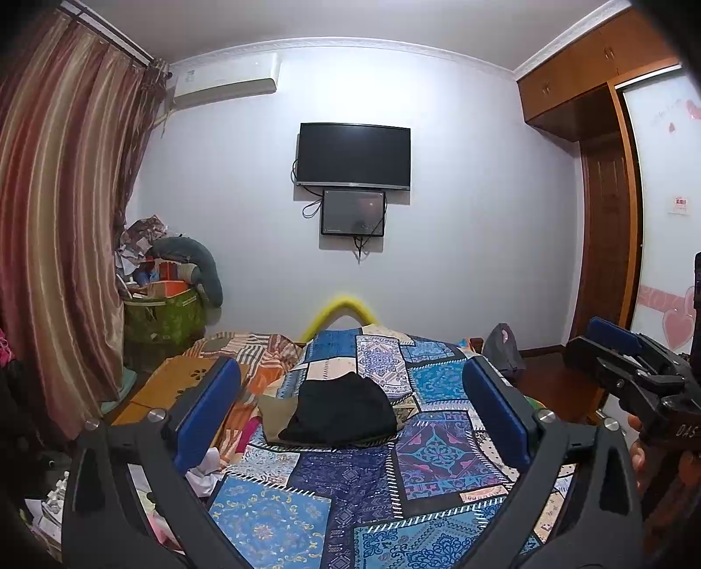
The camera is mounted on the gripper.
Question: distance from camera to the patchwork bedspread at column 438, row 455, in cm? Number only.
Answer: 43.2

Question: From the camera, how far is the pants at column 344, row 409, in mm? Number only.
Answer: 557

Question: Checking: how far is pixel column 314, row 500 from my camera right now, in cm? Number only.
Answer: 33.3

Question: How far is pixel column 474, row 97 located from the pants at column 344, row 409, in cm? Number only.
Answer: 222.4

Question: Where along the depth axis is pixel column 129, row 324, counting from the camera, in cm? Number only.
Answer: 123.8

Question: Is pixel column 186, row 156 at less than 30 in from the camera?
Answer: no

